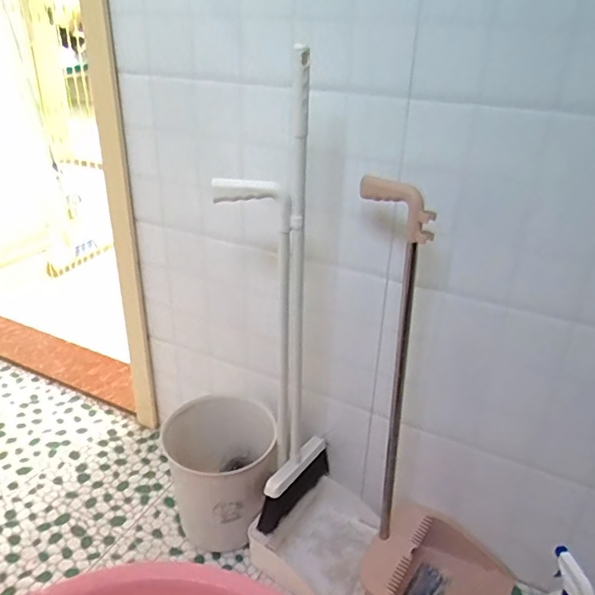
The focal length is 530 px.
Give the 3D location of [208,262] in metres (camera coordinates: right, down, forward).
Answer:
(-0.182, -0.072, 1.087)

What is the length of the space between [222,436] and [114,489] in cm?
29.3

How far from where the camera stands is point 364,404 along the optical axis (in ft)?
3.445

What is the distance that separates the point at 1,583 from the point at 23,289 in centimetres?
124.3

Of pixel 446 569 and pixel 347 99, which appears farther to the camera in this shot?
pixel 446 569

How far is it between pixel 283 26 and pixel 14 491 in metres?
1.119

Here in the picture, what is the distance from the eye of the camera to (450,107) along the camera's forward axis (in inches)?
29.49

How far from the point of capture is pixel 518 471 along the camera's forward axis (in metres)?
0.983

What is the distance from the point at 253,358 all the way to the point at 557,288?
0.607m

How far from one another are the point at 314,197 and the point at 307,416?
47.8 cm

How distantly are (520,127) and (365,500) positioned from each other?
2.635ft

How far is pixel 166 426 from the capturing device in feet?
3.426

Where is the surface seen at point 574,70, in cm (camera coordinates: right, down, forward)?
(35.0, -28.7, 66.6)

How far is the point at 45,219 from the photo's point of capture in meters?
2.049

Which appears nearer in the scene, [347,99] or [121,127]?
[347,99]

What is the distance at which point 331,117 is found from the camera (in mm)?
822

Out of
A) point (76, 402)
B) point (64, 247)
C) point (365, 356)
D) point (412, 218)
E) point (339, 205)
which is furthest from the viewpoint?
point (64, 247)

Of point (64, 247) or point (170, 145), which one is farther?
point (64, 247)

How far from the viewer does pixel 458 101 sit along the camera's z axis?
0.737m

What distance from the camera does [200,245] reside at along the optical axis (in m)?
1.077

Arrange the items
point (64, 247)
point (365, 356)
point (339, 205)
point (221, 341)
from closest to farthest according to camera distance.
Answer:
point (339, 205) < point (365, 356) < point (221, 341) < point (64, 247)

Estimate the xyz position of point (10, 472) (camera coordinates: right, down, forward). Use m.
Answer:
(-0.672, 0.411, 1.234)

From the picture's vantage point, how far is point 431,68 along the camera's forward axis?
74.0cm
